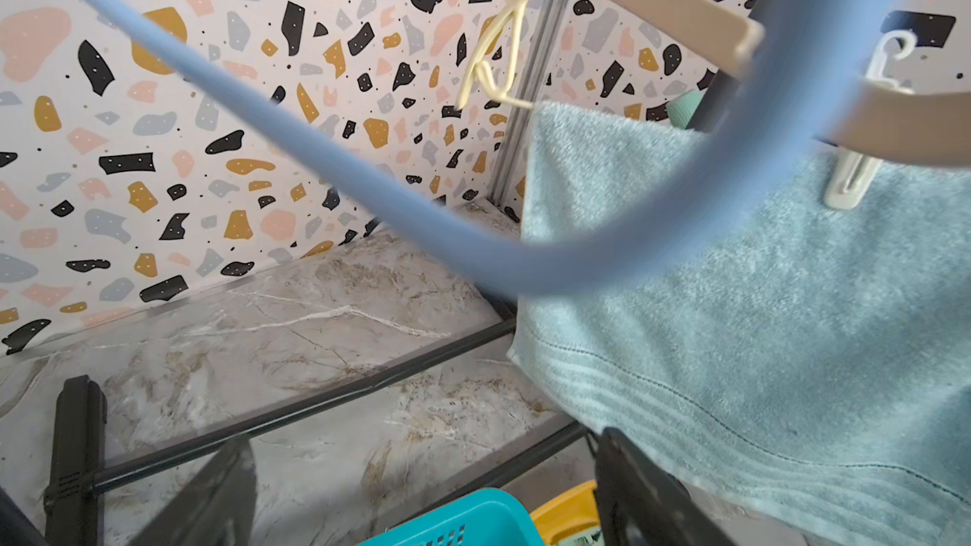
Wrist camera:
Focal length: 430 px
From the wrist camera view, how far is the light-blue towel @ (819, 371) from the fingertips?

Close to 31.8 centimeters.

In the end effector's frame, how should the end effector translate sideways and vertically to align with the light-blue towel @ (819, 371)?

You'd move 25.7 centimeters right and 12.4 centimeters down.

